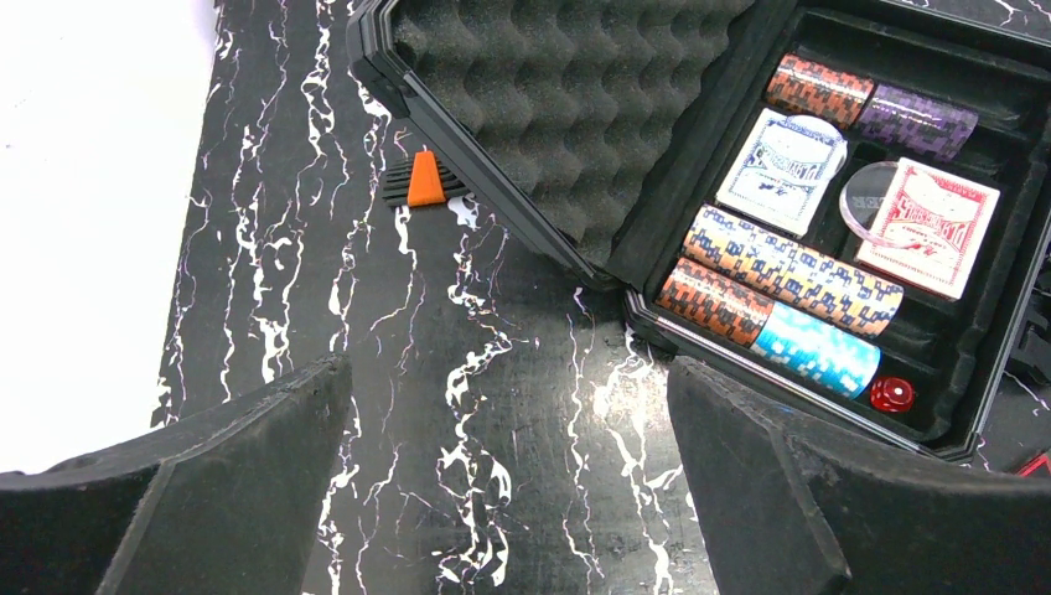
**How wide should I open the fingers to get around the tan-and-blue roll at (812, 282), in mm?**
38

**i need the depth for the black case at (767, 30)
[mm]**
402

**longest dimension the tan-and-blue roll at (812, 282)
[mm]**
134

